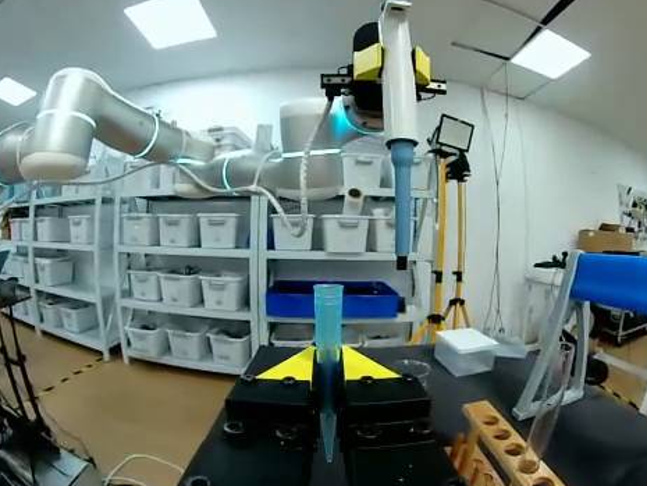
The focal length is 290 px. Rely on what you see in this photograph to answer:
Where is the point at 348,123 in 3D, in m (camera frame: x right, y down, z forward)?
(0.039, -0.189, 0.437)

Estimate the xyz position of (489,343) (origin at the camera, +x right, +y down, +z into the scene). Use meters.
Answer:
(0.350, 0.213, 0.525)

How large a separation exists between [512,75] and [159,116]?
3475mm

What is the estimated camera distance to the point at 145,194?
1872 millimetres

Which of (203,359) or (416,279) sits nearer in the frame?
(203,359)

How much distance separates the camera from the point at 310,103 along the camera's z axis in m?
0.43

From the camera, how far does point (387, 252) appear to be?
74.12 inches

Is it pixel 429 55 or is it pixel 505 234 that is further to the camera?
pixel 505 234

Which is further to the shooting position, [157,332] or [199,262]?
[199,262]

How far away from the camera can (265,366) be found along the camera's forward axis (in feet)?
1.96

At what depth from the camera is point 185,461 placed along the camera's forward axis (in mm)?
981

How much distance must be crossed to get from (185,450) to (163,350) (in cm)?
102.4

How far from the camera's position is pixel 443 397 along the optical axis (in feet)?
1.45

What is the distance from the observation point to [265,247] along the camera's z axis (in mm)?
1867

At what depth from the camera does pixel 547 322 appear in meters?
2.23

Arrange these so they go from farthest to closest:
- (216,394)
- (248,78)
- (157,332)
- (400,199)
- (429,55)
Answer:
1. (248,78)
2. (429,55)
3. (157,332)
4. (216,394)
5. (400,199)

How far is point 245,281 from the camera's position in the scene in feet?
6.45

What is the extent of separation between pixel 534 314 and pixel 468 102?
2228 mm

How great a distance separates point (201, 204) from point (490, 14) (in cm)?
274.3

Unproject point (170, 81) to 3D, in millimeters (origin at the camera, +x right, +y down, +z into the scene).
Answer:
(-1590, -1662, 2401)

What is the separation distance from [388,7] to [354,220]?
1.60 m

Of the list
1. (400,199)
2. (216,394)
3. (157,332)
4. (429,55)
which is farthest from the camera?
(429,55)

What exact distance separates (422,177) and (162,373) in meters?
2.38
